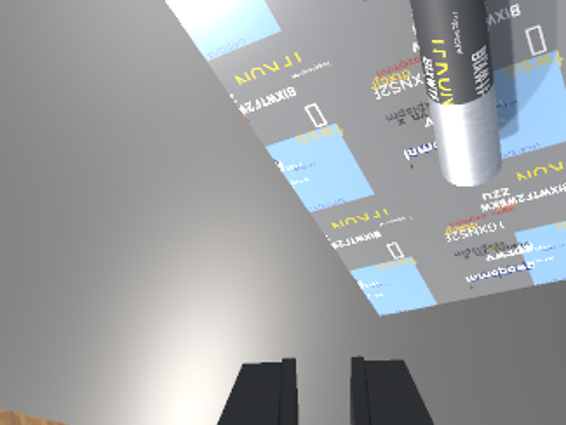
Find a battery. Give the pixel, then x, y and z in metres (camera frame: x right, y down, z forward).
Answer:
[457, 61], at (0.044, -0.038, 0.171)

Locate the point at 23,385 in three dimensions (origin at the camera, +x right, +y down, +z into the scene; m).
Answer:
(-0.159, 0.107, 0.415)

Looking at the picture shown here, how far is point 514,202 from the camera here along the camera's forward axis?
0.23 metres

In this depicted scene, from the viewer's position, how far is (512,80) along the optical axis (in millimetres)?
193

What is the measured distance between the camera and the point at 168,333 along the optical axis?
0.35 meters

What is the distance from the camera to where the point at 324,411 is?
0.39 metres

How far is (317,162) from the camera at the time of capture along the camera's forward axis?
0.23 m

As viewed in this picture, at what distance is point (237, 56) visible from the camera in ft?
0.66

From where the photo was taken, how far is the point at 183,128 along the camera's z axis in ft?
0.82

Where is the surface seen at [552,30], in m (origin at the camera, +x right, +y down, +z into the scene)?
(0.072, -0.049, 0.181)

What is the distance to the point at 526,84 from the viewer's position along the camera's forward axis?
19.3cm
